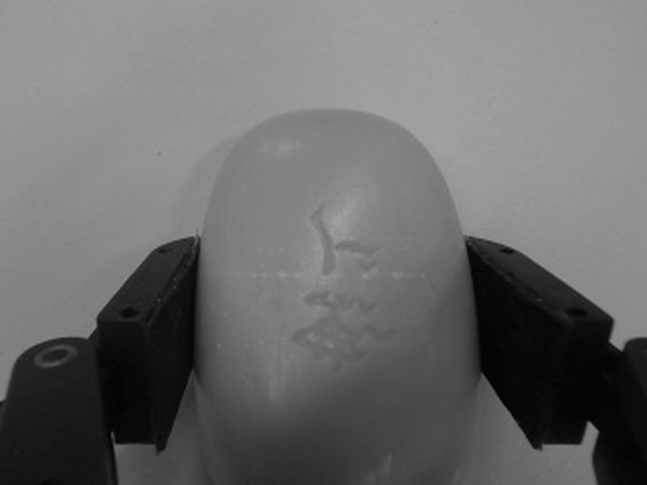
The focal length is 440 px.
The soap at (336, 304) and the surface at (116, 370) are 36 mm apart.
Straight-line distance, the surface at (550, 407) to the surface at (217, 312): 56 mm.
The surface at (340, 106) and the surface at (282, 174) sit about 50 mm from each other.
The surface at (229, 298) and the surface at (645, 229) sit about 110 mm from each other.
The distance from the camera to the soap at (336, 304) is 74 mm.
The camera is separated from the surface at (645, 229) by 120 mm.
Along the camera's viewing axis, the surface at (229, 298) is 76 mm out.
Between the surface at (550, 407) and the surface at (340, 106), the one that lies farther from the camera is the surface at (340, 106).
